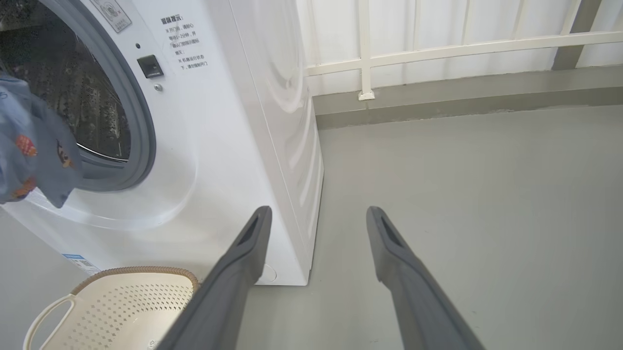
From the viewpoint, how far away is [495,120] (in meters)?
0.832

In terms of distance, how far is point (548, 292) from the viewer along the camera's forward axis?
0.397m

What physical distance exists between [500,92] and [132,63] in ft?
3.573

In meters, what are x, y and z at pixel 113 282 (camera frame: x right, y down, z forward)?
(-0.398, 0.222, 0.460)

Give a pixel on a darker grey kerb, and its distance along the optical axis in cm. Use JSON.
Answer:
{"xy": [462, 99], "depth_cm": 87.0}

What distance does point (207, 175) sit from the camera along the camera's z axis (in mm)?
319

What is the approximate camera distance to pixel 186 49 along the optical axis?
0.727 ft

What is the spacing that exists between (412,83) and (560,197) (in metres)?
0.683

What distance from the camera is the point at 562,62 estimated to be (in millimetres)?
918

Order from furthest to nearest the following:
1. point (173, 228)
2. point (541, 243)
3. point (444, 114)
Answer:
point (444, 114), point (541, 243), point (173, 228)

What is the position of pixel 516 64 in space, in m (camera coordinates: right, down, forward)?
(0.841, -0.442, 0.942)

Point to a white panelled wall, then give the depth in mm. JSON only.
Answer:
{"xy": [486, 20], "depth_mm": 828}

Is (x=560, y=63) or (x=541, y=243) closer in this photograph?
(x=541, y=243)

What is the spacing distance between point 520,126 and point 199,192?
3.230 ft

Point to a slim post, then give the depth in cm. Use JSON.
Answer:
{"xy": [363, 29], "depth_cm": 84.2}

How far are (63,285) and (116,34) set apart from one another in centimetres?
72.7

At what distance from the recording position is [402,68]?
3.259 feet

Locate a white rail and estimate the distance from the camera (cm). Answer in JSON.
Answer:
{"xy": [462, 50], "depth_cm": 87.9}

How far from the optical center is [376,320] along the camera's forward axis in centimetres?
42.4

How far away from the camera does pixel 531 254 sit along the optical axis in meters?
0.454

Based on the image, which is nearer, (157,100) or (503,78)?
(157,100)
